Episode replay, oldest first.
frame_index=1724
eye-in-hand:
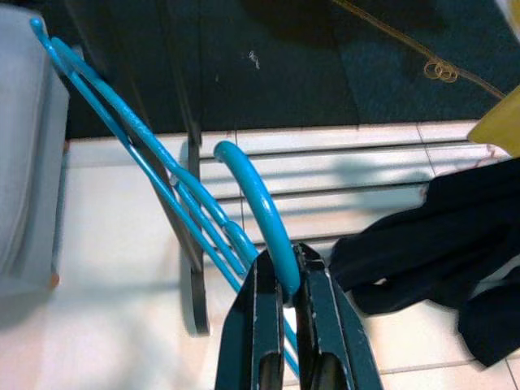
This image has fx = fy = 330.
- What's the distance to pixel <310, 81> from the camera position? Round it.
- In this image, the depth of pixel <310, 81> is roughly 103 cm.
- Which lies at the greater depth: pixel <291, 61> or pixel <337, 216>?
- From the camera's viewpoint, the farther of pixel <291, 61> and pixel <337, 216> is pixel <291, 61>.
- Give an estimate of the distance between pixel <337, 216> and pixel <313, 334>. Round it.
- The actual distance between pixel <337, 216> and pixel <313, 334> is close to 81 cm.
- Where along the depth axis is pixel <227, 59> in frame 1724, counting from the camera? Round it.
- Pixel <227, 59> in frame 1724 is at a depth of 104 cm.
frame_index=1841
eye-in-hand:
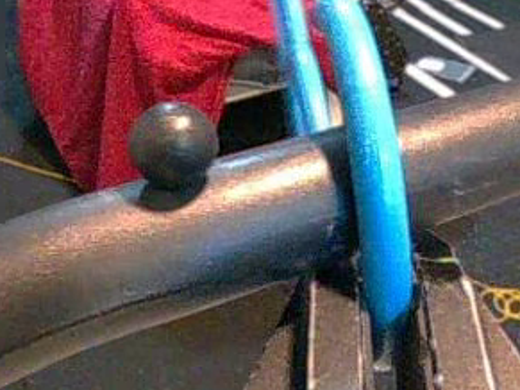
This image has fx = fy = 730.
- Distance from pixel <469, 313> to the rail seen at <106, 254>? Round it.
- Measured in 3D, the distance from the rail seen at <106, 254> to pixel <469, 313> is 5 cm.
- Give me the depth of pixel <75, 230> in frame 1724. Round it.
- Seen from the camera, pixel <75, 230> in frame 1724 lies at a depth of 79 cm.
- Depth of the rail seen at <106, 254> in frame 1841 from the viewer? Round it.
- The distance between the camera and the rail seen at <106, 254> in frame 1841 comes out to 11 cm.
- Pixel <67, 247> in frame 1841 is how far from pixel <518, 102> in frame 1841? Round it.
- In the real scene, pixel <518, 102> in frame 1841 and pixel <67, 247> in frame 1841 are separated by 8 cm, point to point.
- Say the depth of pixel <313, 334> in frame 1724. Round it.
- Measured from the camera, pixel <313, 334> in frame 1724 is 7 cm away.
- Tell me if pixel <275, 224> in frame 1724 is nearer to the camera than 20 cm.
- yes
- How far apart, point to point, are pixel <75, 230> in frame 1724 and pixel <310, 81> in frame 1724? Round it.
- distance from pixel <75, 230> in frame 1724 to pixel <310, 81> in frame 1724 is roughly 78 cm
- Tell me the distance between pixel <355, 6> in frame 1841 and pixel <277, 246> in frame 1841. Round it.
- Between pixel <355, 6> in frame 1841 and pixel <277, 246> in frame 1841, the distance is 4 cm.
